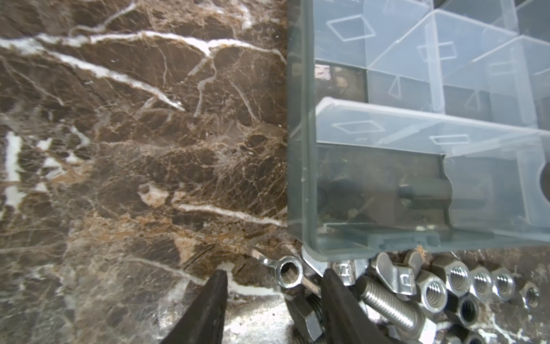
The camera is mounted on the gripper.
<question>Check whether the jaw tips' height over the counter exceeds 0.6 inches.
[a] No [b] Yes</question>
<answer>[b]</answer>
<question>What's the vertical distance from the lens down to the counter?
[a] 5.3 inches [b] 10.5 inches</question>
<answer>[a]</answer>
